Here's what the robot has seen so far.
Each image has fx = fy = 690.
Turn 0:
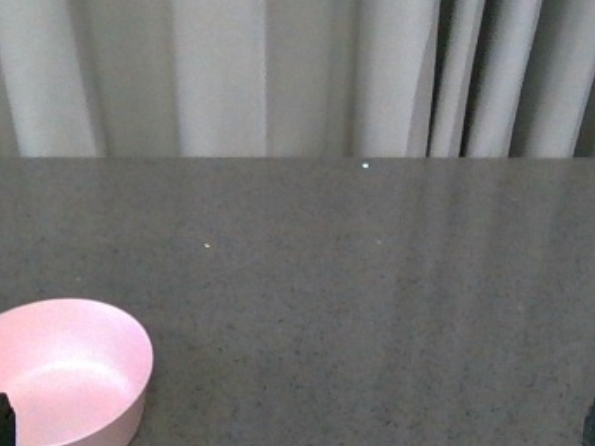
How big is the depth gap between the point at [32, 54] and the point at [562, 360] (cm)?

That's about 19 centimeters.

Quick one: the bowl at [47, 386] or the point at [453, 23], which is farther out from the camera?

Farther: the point at [453, 23]

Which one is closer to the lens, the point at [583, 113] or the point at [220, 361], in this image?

Pretty sure it's the point at [220, 361].

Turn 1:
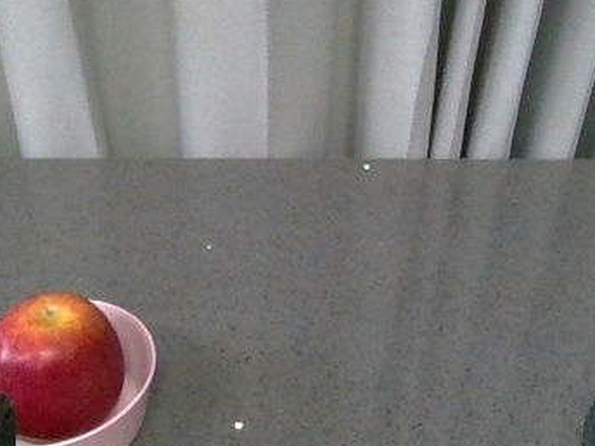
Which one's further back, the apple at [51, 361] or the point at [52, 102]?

Looks like the point at [52, 102].

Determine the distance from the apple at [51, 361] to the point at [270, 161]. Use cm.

The distance is about 41 centimeters.

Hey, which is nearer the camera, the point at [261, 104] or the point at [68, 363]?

The point at [68, 363] is in front.

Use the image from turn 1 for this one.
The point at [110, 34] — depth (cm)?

That's 68 centimeters.

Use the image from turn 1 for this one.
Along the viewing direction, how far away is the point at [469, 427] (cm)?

Maybe 41 centimeters.

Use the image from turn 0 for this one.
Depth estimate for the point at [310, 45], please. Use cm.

It's roughly 67 centimeters from the lens.

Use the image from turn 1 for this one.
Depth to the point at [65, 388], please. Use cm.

It's about 34 centimeters away.

